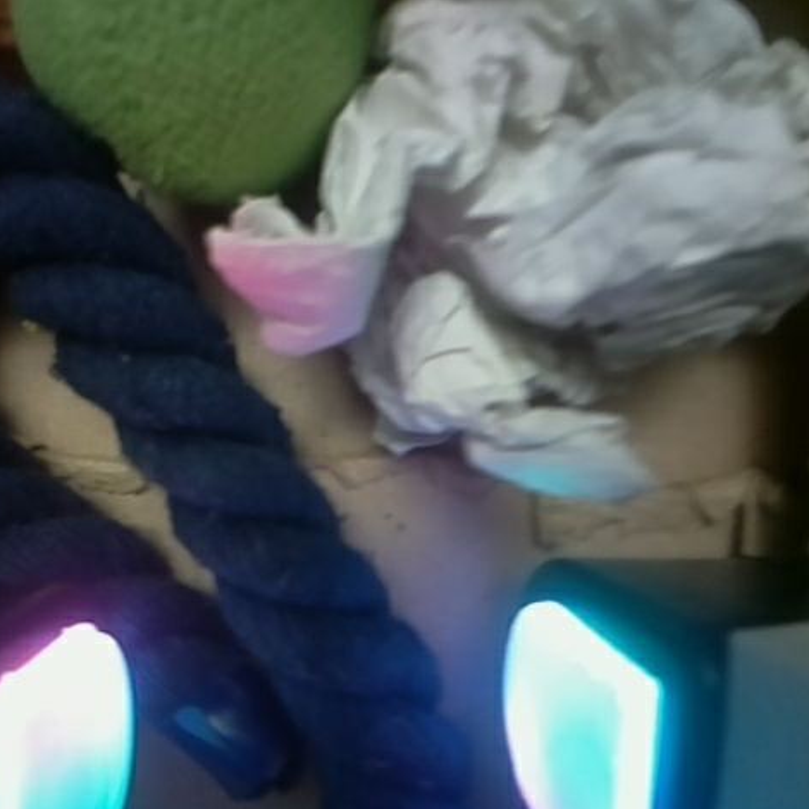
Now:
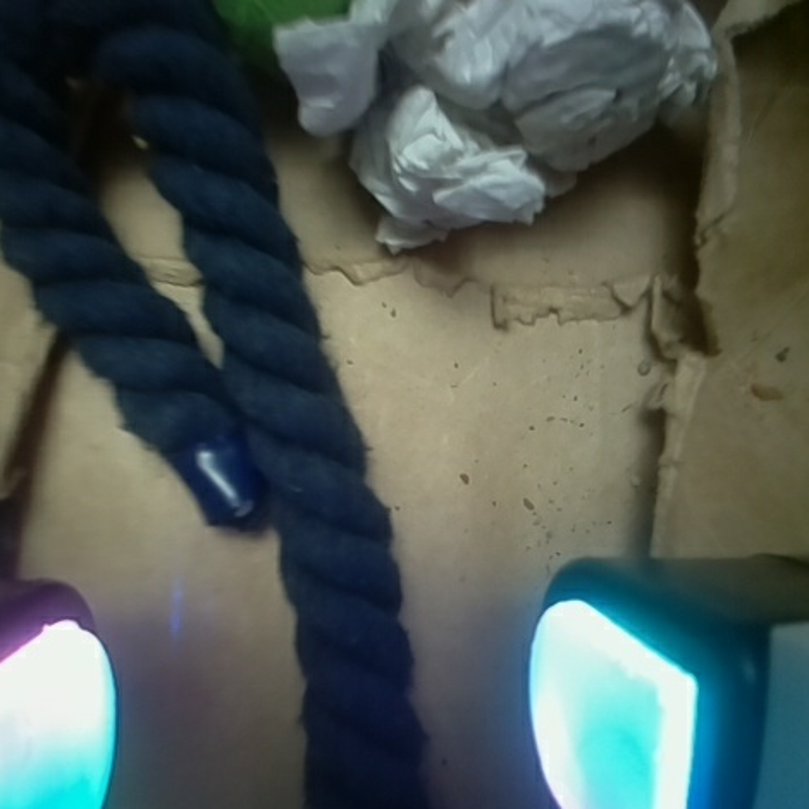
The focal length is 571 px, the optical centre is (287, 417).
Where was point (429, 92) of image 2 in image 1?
[459, 284]
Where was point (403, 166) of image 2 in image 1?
[423, 398]
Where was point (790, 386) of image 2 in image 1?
out of view
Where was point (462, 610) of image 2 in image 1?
out of view
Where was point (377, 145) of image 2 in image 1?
[380, 338]
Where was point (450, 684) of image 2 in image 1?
out of view
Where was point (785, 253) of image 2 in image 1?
out of view
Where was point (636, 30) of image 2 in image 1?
out of view
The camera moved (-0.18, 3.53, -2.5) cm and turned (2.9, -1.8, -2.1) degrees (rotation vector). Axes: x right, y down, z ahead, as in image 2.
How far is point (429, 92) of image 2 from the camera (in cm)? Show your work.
Match in image 1: (459, 284)
Lens distortion: too large to triangulate
Depth by eye ≈ 7.5 cm
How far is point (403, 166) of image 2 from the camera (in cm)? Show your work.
Match in image 1: (423, 398)
Lens distortion: small
Corrected for the turn = (423, 398) rotated by (-2.9, 1.8, 2.1) degrees = (442, 432)
Disparity in y = 432 − 166 = 266 px
Pixels from centre = 432 − 417 = 15 px
Depth = (focal length × move down − pixels from centre × move ahead) / disparity = (571 × 3.53 − 15 × (-2.5)) / 266 = (2015.63 − (-37.5)) / 266 = 2053.13 / 266 = 7.7 cm
